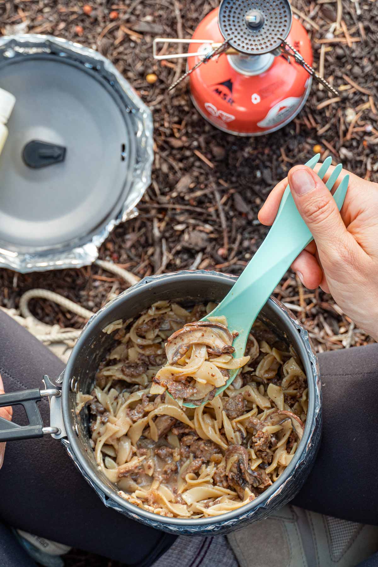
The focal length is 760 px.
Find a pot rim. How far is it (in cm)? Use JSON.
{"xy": [286, 474], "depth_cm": 38.2}
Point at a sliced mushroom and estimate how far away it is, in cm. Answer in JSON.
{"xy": [192, 338], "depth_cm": 42.6}
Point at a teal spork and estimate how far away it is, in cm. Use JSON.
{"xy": [270, 264], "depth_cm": 43.0}
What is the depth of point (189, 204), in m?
0.594
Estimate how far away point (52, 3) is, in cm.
60.5
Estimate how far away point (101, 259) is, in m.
0.599
